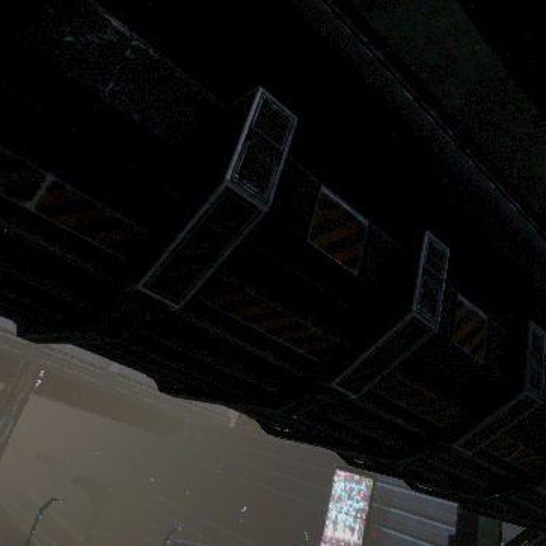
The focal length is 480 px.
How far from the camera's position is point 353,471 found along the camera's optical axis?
25.1 m

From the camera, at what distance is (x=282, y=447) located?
3081cm

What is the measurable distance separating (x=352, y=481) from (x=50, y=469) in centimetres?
3927

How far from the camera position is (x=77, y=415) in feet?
186

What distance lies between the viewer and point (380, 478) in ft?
82.3

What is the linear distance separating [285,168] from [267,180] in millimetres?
294

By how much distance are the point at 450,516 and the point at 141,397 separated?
2395 centimetres

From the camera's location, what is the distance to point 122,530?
3939 cm

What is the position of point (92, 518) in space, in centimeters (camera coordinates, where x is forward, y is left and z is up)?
(4241, 1602, -2139)

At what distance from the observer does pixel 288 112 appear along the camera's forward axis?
2232 millimetres

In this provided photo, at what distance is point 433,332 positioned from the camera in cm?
282

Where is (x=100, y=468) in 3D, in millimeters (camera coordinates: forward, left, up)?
(46878, 17028, -18876)

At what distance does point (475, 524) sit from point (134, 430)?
4169cm

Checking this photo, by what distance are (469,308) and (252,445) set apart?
31716 millimetres

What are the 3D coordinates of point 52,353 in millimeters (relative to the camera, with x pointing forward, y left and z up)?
(33587, 15815, -5634)

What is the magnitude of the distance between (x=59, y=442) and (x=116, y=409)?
27.6 meters

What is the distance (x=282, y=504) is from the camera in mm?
28823

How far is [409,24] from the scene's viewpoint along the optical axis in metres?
2.71
